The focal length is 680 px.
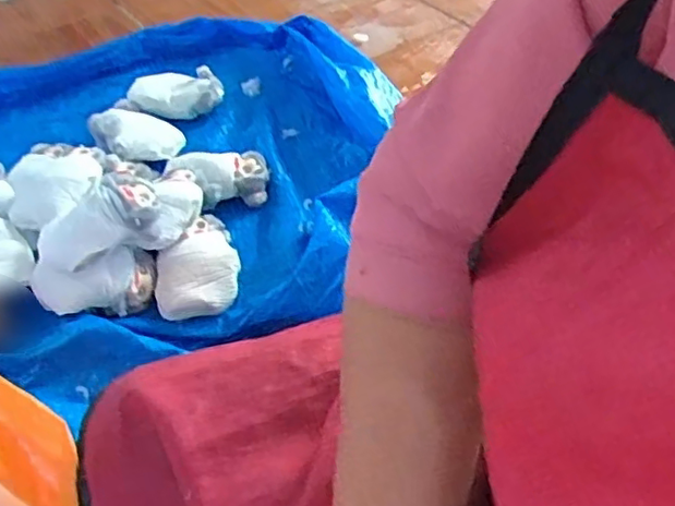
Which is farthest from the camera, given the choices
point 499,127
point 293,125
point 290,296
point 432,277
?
point 293,125

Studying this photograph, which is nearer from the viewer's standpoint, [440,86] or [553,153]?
[553,153]

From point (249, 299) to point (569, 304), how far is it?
2.466 feet

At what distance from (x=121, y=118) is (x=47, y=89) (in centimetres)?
16.9

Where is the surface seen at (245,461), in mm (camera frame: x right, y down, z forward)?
(-57, 129, 419)

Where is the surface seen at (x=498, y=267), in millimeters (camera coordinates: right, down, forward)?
(62, 6, 260)

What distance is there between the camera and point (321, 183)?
1.15 metres

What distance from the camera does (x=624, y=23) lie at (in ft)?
0.61

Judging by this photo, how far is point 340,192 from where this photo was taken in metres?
1.06

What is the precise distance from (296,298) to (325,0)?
94.0 cm

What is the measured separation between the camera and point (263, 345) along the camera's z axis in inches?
19.40

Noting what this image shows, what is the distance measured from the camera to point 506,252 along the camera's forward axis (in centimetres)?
25.7

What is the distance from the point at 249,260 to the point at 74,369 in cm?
28.9

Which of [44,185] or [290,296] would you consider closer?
[290,296]

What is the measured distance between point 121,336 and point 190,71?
588 mm

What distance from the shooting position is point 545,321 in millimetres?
230

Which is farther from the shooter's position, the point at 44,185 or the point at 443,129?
the point at 44,185

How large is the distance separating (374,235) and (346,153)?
0.89m

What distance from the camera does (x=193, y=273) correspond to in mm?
965

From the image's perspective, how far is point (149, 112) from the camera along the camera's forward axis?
121.6cm

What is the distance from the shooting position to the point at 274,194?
1.12m

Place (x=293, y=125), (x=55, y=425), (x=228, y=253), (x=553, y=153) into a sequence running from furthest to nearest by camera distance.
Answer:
1. (x=293, y=125)
2. (x=228, y=253)
3. (x=55, y=425)
4. (x=553, y=153)

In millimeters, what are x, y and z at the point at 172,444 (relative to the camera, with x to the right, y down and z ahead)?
(-105, 121, 430)
